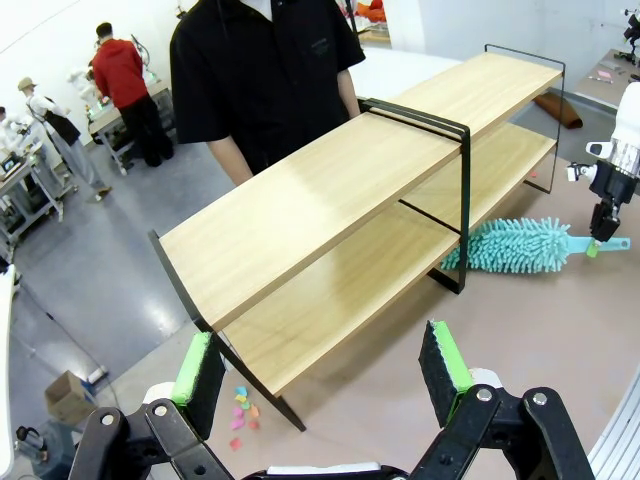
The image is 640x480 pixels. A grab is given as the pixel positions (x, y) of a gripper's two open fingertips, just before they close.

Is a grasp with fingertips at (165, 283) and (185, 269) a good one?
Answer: Yes

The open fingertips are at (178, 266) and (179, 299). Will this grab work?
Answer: No

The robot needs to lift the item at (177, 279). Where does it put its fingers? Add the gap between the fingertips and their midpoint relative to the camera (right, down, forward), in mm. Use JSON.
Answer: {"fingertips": [[167, 288], [188, 273]], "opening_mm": 31, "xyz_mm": [-162, 40, 392]}

